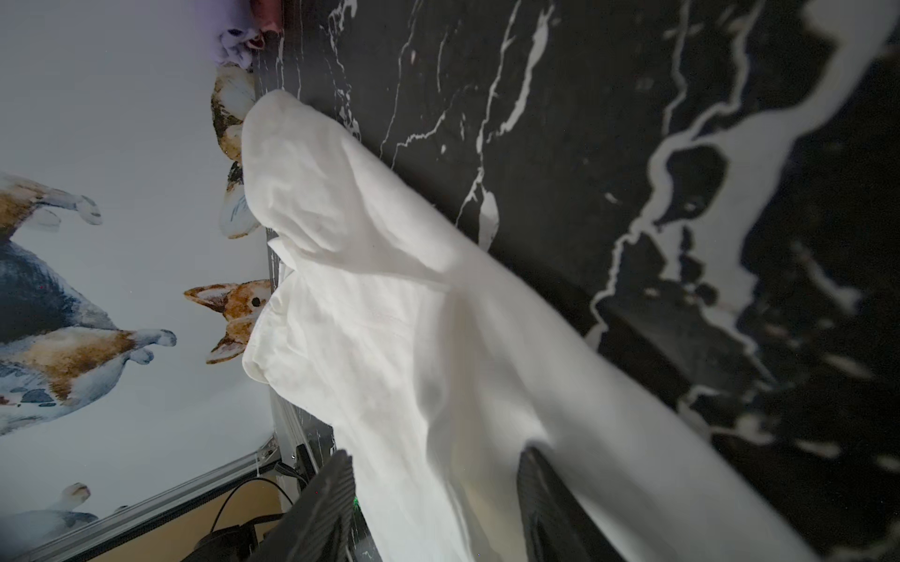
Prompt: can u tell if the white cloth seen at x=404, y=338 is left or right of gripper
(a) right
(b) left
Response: (b)

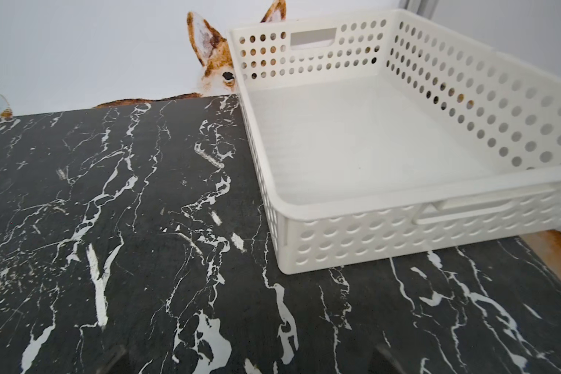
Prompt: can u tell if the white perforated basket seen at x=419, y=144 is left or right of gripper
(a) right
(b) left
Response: (a)

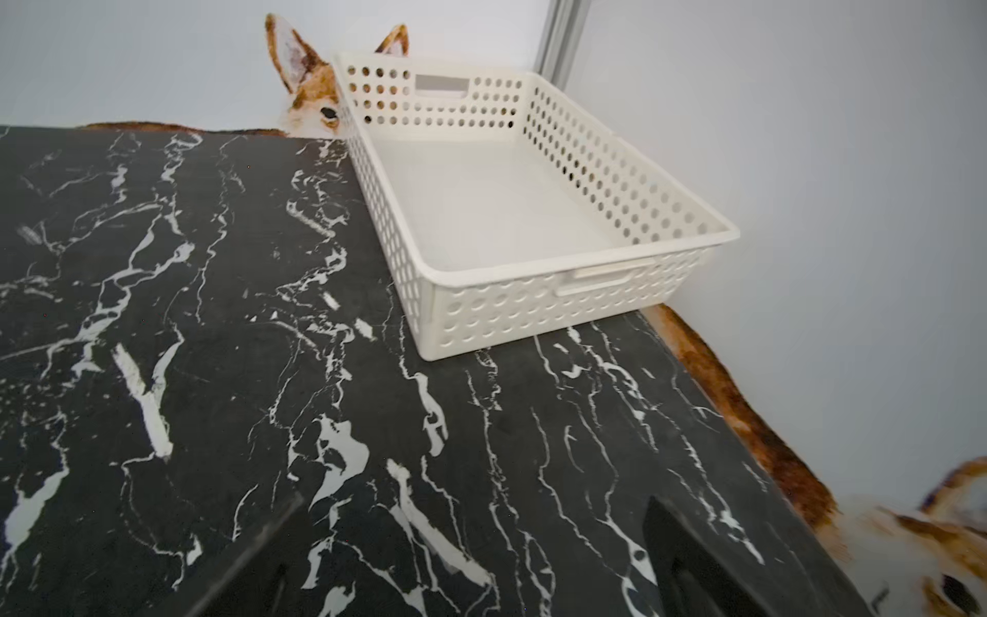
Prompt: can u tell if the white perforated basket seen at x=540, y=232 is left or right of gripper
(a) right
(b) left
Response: (a)

